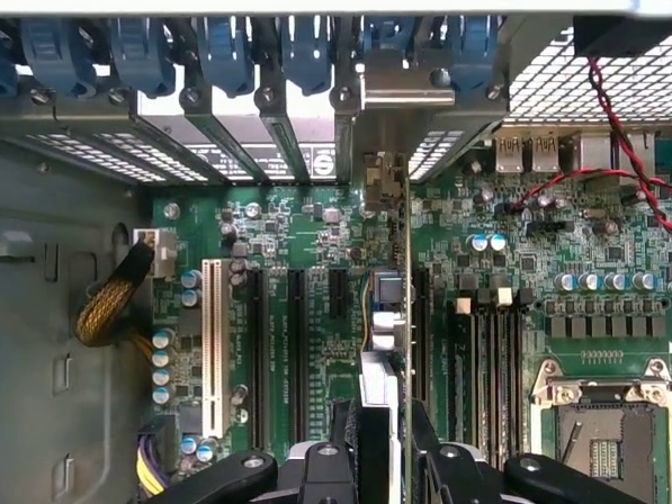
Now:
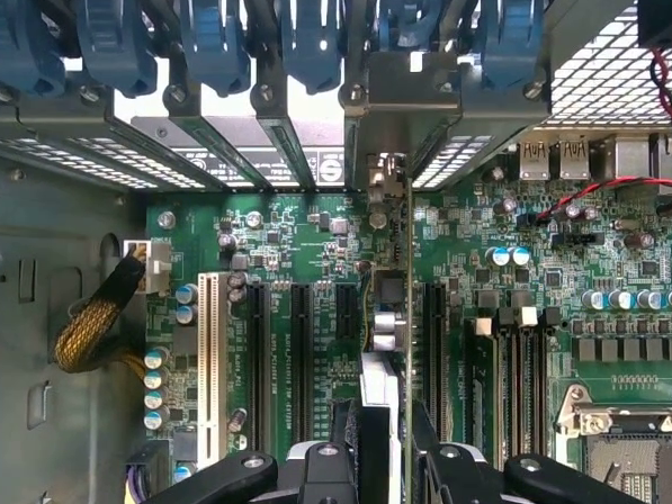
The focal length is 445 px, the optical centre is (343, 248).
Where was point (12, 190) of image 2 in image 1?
[39, 181]
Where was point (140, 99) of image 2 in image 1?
[159, 100]
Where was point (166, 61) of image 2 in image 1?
[182, 67]
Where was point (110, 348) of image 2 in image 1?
[123, 326]
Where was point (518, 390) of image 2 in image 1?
[496, 365]
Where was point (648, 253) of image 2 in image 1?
[614, 239]
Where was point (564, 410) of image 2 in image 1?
[538, 382]
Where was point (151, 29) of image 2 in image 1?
[170, 40]
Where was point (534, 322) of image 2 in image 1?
[509, 301]
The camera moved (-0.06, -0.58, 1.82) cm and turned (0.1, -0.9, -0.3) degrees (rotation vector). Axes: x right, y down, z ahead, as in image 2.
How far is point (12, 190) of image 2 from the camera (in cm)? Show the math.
In image 1: (39, 181)
Lens distortion: small
Without the rotation = (39, 181) rotated by (-0.1, 0.9, 0.3) degrees = (50, 181)
Parallax in x = 50 - 12 = 38 px
Pixels from centre = 50 - 343 = -293 px
Depth = (focal length * move right - pixels from centre * move ahead) / parallax = (445 * (-0.06) - (-293) * 1.82) / 38 = (-26.7 - (-533.26)) / 38 = 506.56 / 38 = 13.3 cm
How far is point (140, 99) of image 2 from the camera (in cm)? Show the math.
In image 1: (159, 100)
Lens distortion: small
Without the rotation = (159, 100) rotated by (-0.1, 0.9, 0.3) degrees = (168, 101)
Parallax in x = 168 - 140 = 28 px
Pixels from centre = 168 - 343 = -175 px
Depth = (focal length * move right - pixels from centre * move ahead) / parallax = (445 * (-0.06) - (-175) * 1.82) / 28 = (-26.7 - (-318.5)) / 28 = 291.8 / 28 = 10.4 cm
